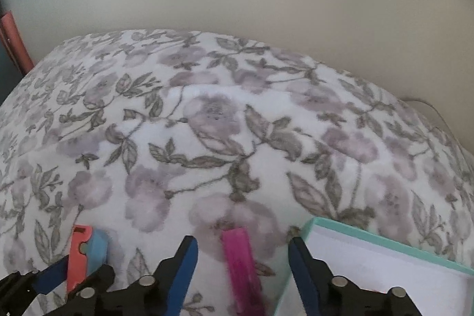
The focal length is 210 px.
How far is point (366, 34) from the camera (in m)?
0.226
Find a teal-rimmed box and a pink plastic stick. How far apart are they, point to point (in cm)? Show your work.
Teal-rimmed box: at (388, 242), depth ~ 14.1 cm
Pink plastic stick: at (243, 283), depth ~ 14.7 cm
Gap in the image plane ~ 12.3 cm
Depth gap = 14.7 - 14.1 = 0.6 cm
Distance = sqrt(gap in the image plane**2 + depth gap**2) = sqrt(12.3**2 + 0.6**2) = 12.3 cm
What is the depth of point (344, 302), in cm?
6.0
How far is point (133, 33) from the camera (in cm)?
33.3
